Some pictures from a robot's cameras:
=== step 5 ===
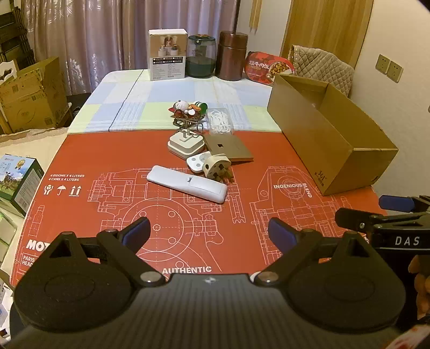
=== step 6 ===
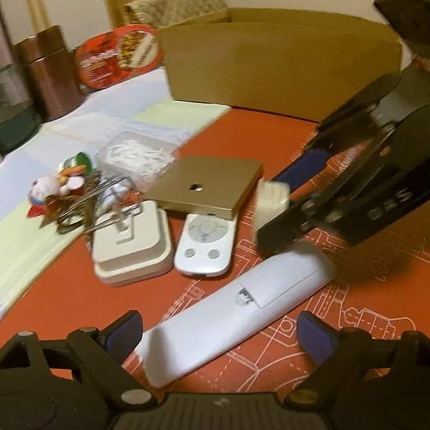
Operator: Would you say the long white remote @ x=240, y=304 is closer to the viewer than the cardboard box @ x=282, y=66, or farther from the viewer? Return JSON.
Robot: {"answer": "closer"}
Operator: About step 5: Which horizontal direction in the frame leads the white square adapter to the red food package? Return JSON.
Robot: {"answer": "right"}
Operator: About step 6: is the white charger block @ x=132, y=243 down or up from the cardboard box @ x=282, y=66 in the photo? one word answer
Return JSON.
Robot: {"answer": "down"}
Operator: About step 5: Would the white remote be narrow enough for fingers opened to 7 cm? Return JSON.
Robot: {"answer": true}
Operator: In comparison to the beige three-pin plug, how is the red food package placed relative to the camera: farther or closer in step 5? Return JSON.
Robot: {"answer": "farther"}
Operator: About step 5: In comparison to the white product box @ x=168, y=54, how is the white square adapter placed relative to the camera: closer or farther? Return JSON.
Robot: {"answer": "closer"}
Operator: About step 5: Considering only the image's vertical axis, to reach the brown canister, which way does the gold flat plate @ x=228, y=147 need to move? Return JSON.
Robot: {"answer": "up"}
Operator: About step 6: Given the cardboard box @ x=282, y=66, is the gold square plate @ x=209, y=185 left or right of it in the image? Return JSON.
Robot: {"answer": "left"}
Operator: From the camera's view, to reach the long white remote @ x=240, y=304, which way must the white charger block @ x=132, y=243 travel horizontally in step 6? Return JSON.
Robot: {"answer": "right"}
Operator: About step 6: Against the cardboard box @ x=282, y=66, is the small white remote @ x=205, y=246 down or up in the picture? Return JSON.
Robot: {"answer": "down"}
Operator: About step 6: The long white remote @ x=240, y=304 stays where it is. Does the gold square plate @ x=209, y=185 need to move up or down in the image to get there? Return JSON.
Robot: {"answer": "down"}
